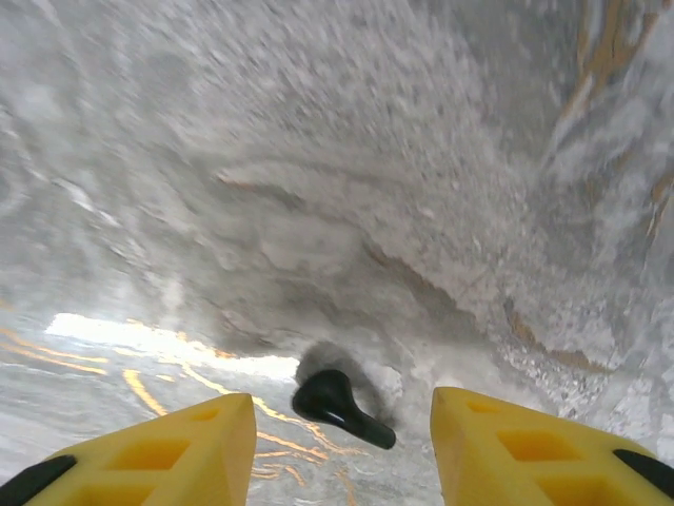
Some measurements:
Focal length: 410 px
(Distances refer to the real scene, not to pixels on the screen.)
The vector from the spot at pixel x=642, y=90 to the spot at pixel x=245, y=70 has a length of 92mm.
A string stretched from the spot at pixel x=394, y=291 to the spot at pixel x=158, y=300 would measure 61mm.
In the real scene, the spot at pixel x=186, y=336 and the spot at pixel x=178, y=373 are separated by 12mm, point to point.
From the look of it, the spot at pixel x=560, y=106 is 96mm from the camera.
